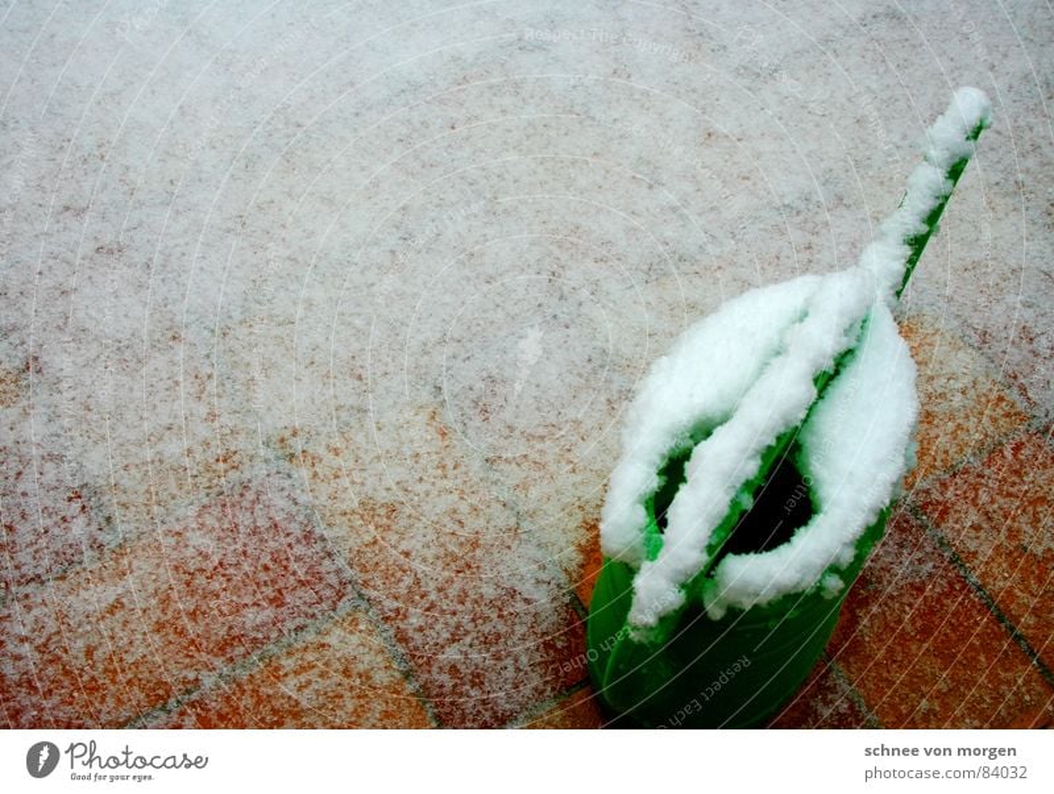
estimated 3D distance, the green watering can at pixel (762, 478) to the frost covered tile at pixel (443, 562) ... 27 cm
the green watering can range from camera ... 75 cm
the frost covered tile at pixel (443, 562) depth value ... 95 cm
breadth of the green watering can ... 15 cm
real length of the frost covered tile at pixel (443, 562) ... 22 cm
